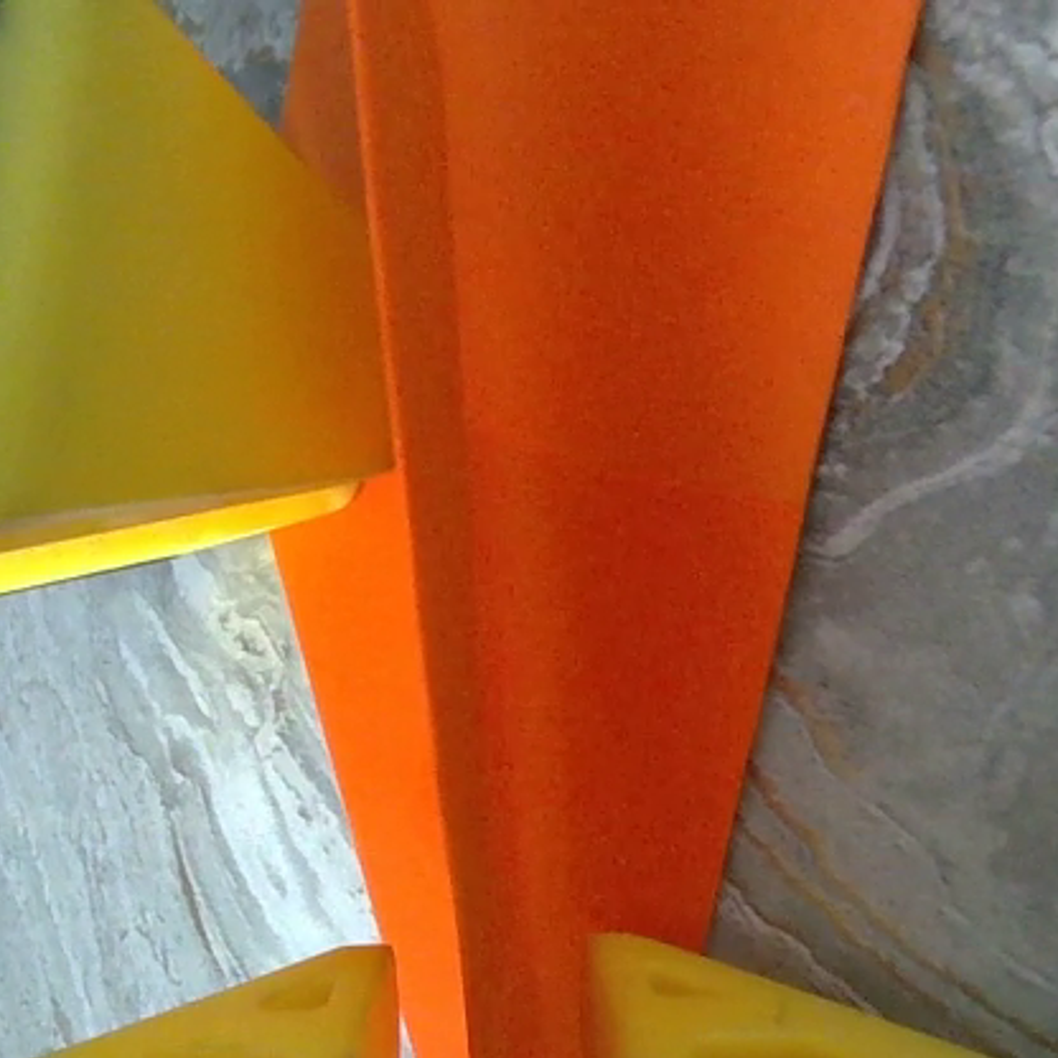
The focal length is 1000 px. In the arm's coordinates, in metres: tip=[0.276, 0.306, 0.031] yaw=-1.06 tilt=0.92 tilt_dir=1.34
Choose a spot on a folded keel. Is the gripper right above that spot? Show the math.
Folded keel: pixel (606, 509)
Where the gripper would land: (556, 969)
Error right in the picture ≈ 0.009 m
Error up in the picture ≈ 0.045 m
Picture right, in the arm's axes = (cos(yaw), sin(yaw)) = (cos(-1.06), sin(-1.06)) = (0.489, -0.872)
Picture up, in the arm's axes = (-sin(yaw), cos(yaw)) = (0.872, 0.489)
Move = error right × picture right + error up × picture up = 0.009 × (0.489, -0.872) + 0.045 × (0.872, 0.489) = (0.044, 0.014) m
New position = tip + move = (0.276, 0.306) + (0.044, 0.014) = (0.320, 0.320) m
Length of the move = √(0.044² + 0.014²) = 0.046 m
Lined up (within 0.02 m)? 0.046 ≥ 0.02, so no
